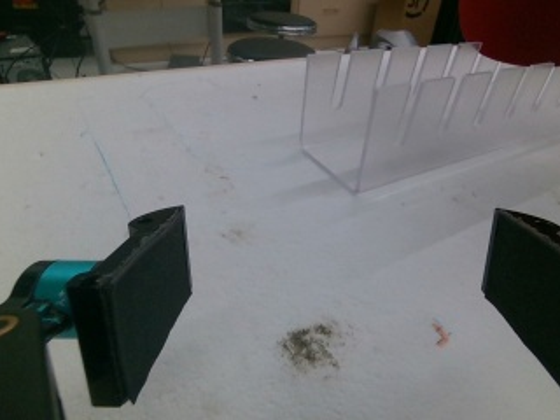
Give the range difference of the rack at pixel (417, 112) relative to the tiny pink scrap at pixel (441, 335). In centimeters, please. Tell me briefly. It's 7 centimeters deeper.
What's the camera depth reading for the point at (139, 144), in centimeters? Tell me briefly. About 27 centimeters from the camera.
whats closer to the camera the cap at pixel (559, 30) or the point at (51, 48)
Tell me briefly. The cap at pixel (559, 30) is closer.
